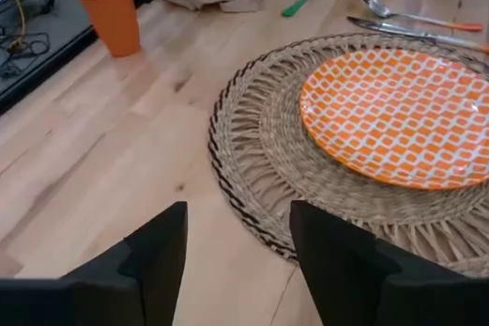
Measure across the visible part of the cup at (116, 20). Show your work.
Real span ~ 6.9 cm
Edge pixels: (91, 24), (136, 17)
Span in the image = sqrt((136 - 91)**2 + (24 - 17)**2) = 46 px
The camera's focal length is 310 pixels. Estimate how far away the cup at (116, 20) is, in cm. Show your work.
Depth = focal length * real span / span in the image = 310 * 6.9 / 46 = 46.5 cm
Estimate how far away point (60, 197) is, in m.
0.346
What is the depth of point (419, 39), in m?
0.436
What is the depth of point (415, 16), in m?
0.474
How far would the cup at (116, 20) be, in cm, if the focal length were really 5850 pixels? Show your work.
Depth = focal length * real span / span in the image = 5850 * 6.9 / 46 = 877.5 cm
